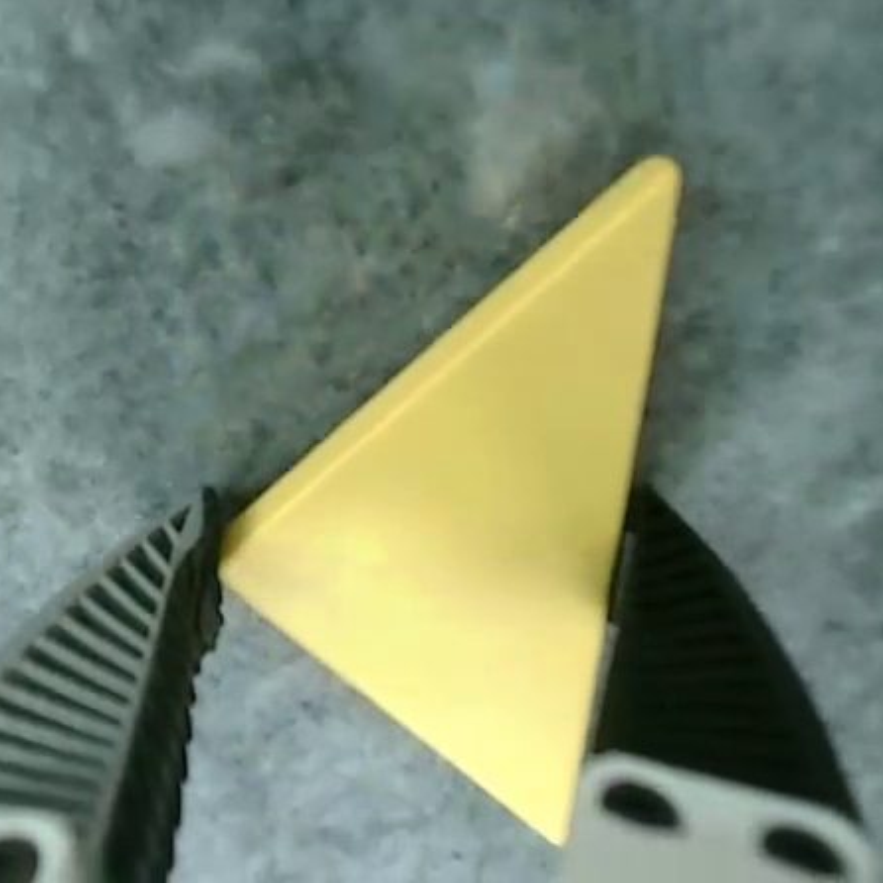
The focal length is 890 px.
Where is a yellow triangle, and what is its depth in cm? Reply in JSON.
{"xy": [432, 551], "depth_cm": 10.8}
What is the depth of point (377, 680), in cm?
11.8
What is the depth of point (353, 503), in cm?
10.6
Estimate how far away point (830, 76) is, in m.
0.093
